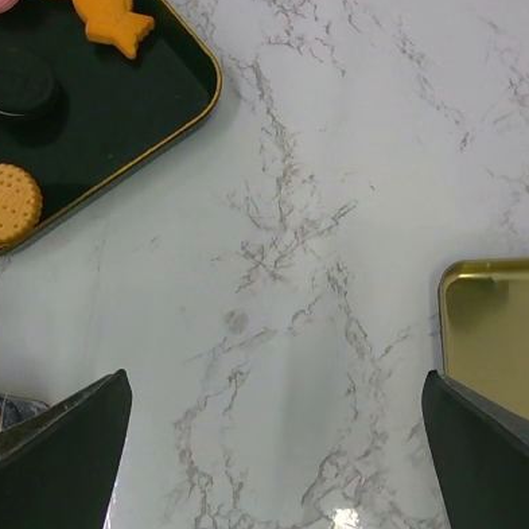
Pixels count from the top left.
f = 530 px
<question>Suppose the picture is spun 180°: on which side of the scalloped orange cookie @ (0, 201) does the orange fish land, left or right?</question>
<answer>Left</answer>
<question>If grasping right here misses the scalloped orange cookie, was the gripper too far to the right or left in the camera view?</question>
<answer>Right</answer>
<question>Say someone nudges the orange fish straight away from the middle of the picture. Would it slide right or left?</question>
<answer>Left</answer>
